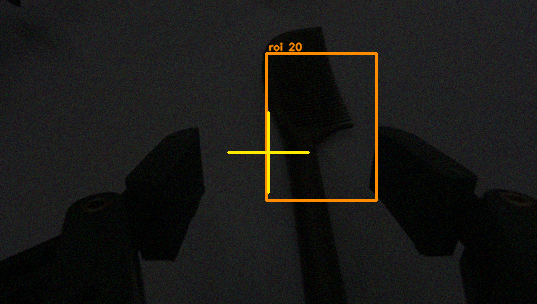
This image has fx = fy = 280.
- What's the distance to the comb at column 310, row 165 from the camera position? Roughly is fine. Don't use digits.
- six inches
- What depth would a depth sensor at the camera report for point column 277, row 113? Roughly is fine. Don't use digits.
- seven inches
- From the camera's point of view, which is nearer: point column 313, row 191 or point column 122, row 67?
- point column 313, row 191
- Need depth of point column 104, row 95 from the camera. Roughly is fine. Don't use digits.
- ten inches
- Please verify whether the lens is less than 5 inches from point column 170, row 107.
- no
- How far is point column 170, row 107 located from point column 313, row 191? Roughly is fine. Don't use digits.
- five inches
